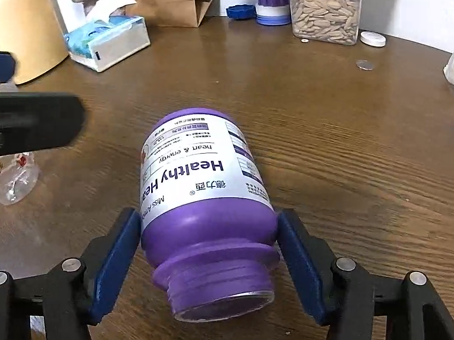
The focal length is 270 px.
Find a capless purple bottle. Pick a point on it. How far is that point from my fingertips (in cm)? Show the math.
Where the fingertips would meet: pixel (211, 215), depth ≈ 12.9 cm
Capless purple bottle: pixel (199, 177), depth ≈ 10.6 cm
Forward = object depth - fingertip depth = 10.6 - 12.9 = -2.3 cm
Right of the fingertips ≈ -0.5 cm
Down from the fingertips ≈ -2.2 cm
Distance = √(forward² + right² + down²) = √((-2.3)² + (-0.5)² + (-2.2)²) = 3.2 cm
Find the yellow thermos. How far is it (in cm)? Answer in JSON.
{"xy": [17, 12], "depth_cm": 34.5}
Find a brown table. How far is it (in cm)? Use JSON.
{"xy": [363, 173], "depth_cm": 16.7}
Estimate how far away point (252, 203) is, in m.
0.102
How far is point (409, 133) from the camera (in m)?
0.186
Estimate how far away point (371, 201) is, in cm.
15.0
